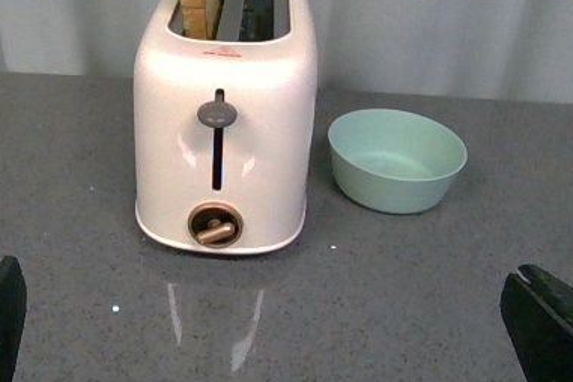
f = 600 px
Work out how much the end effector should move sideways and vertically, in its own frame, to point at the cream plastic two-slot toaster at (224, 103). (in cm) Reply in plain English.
It's 0.3 cm to the right and 8.7 cm down.
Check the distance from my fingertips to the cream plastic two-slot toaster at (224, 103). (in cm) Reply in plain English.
Distance is 27.2 cm.
